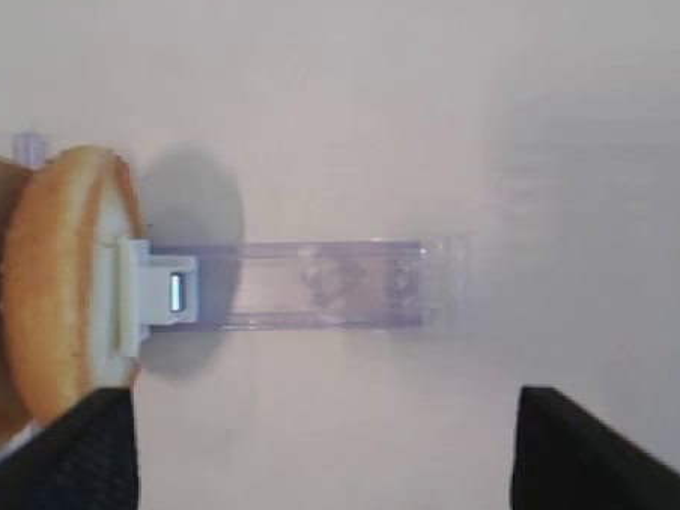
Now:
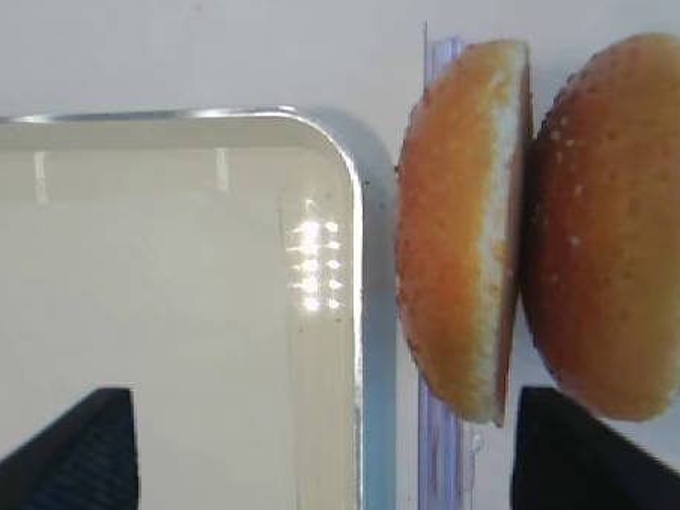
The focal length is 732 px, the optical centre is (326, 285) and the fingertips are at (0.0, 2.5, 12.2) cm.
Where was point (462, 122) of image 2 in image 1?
out of view
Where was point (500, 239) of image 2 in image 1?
out of view
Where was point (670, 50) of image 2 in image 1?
[69, 162]
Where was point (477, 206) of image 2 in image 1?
out of view
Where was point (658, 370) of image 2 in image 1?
[50, 397]
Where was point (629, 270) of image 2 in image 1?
[20, 327]
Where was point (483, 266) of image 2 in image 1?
out of view
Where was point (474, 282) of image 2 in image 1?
out of view
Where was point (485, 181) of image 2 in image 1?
out of view
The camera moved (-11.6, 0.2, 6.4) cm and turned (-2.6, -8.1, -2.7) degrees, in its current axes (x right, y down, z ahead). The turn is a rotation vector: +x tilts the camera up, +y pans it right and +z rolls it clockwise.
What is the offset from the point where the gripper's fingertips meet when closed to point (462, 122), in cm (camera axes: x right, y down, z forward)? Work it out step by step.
In image 1: out of view, so can't triangulate
Depth by eye ≈ 14.9 cm
Right of the camera = (x - centre x) * depth / focal length = (462 - 326) * 14.9 / 732 = 2.8 cm
Down from the camera = (y - centre y) * depth / focal length = (122 - 285) * 14.9 / 732 = -3.3 cm
From the fingertips = (right, down, depth) - fingertips = (2.8, -3.3, 14.9) - (0.0, 2.5, 12.2) = (2.8, -5.8, 2.7) cm
Between the fingers? no
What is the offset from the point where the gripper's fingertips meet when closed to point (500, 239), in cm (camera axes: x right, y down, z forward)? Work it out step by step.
In image 1: out of view, so can't triangulate
Depth by eye ≈ 14.4 cm
Right of the camera = (x - centre x) * depth / focal length = (500 - 326) * 14.4 / 732 = 3.4 cm
Down from the camera = (y - centre y) * depth / focal length = (239 - 285) * 14.4 / 732 = -0.9 cm
From the fingertips = (right, down, depth) - fingertips = (3.4, -0.9, 14.4) - (0.0, 2.5, 12.2) = (3.4, -3.4, 2.2) cm
Between the fingers? no
